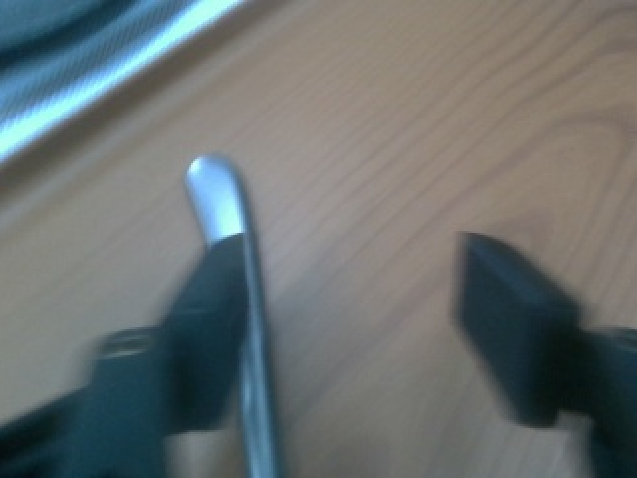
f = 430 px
The estimated depth of the slim metal utensil handle seen at column 221, row 206 from the camera is 144 mm.
Point column 305, row 363 lies at roughly 128 mm from the camera.
The distance from the camera to point column 458, row 220 is 153 mm.
Measured in 3D, the distance from the slim metal utensil handle seen at column 221, row 206 to point column 305, row 363 is 58 mm.
The photo places point column 542, row 421 at a depth of 76 mm.
